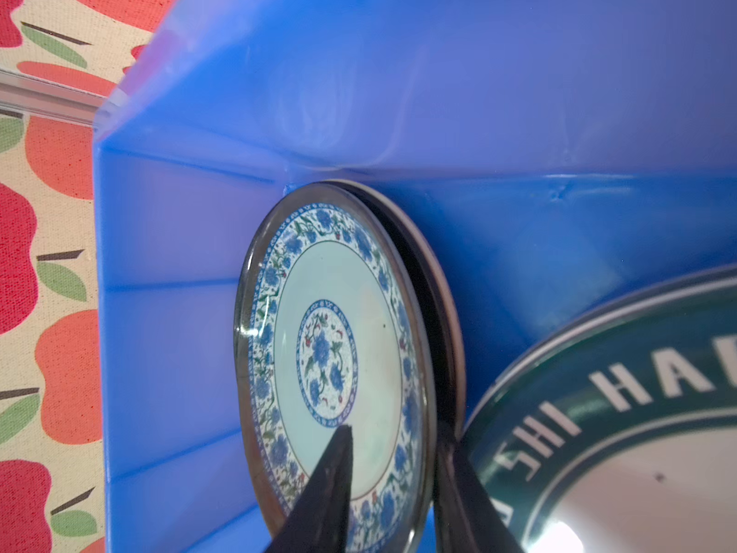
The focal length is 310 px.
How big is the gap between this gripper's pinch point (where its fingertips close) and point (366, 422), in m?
0.035

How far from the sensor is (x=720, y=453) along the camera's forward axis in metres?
0.060

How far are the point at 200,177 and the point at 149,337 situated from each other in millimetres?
84

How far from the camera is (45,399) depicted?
0.473 metres

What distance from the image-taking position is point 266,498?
16.8 centimetres

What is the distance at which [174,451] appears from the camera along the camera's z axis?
191 millimetres

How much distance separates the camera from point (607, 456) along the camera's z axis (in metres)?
0.073

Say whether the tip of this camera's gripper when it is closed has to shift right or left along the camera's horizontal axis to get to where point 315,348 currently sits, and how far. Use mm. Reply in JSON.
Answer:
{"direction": "left", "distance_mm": 32}

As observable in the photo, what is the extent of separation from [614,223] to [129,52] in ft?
1.478

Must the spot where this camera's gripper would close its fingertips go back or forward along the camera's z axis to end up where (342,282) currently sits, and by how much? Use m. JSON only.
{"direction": "forward", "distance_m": 0.044}

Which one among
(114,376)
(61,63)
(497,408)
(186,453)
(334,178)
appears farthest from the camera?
(61,63)

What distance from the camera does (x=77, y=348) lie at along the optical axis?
1.603ft

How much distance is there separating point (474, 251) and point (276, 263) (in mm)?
108

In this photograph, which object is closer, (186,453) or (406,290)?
(406,290)

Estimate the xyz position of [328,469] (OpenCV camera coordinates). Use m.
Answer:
(-0.009, 0.042, 0.074)

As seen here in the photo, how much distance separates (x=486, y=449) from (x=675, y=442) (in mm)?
43

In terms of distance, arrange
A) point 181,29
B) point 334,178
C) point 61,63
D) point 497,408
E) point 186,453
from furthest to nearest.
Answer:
point 61,63 → point 186,453 → point 334,178 → point 497,408 → point 181,29

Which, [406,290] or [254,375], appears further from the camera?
[254,375]

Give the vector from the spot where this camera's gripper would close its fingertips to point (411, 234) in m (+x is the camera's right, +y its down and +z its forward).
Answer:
(0.010, -0.061, 0.015)

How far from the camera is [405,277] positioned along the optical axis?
0.103 m

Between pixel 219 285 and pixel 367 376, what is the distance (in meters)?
0.116

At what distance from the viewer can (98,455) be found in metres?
0.520

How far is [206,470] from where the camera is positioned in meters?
0.205

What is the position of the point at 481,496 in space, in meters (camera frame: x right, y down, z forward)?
(0.025, 0.044, 0.067)

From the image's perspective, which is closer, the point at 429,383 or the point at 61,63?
the point at 429,383

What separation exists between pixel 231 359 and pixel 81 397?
459mm

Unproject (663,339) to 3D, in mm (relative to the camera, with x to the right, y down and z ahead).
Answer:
(60, 12, 59)
